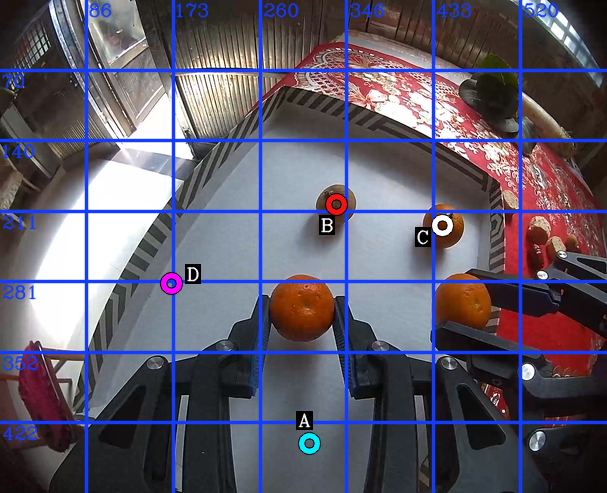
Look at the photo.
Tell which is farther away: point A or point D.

Point D

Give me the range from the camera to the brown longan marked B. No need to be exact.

Approx. 145 mm

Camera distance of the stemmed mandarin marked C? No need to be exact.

Approx. 139 mm

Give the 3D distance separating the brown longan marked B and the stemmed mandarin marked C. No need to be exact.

Approx. 76 mm

